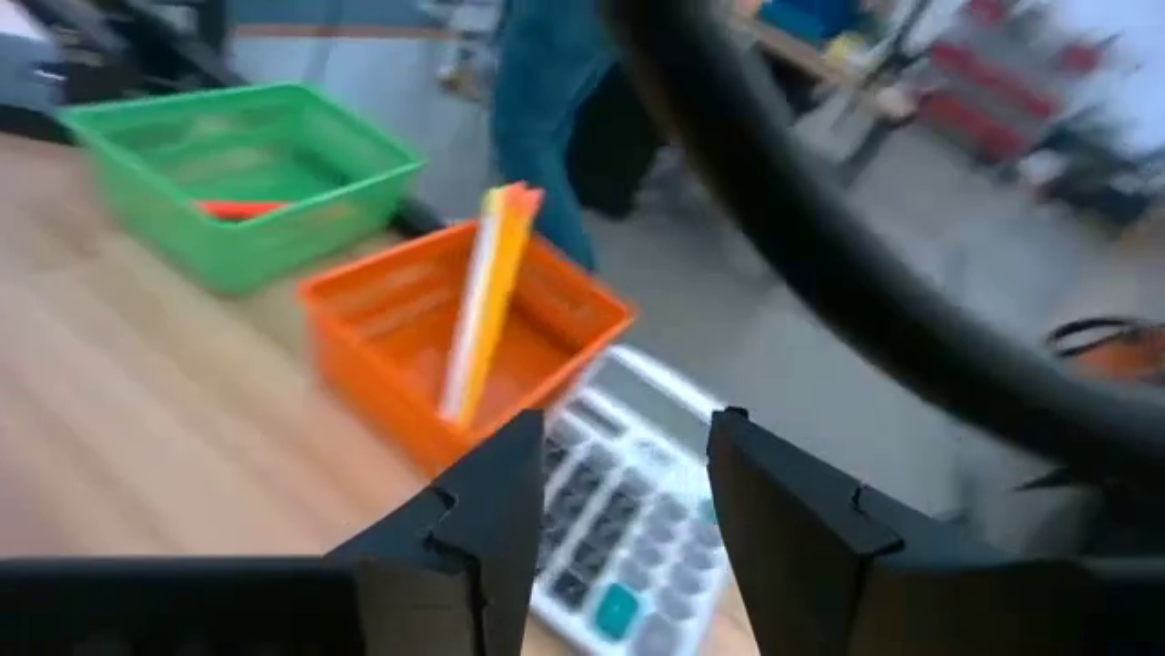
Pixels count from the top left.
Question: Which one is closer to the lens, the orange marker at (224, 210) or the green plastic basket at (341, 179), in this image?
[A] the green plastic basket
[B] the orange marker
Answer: [B]

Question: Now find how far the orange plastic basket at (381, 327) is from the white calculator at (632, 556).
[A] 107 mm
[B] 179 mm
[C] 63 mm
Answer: [B]

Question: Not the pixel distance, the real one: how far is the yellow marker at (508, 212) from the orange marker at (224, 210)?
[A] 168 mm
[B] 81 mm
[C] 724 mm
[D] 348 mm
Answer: [A]

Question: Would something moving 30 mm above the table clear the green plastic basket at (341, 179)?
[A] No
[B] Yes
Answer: [A]

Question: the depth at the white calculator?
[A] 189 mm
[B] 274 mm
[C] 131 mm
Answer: [B]

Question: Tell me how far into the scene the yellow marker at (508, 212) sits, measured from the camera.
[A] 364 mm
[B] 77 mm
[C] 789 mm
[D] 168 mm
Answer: [A]

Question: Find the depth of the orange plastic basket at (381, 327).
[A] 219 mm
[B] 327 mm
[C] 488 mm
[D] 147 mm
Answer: [B]

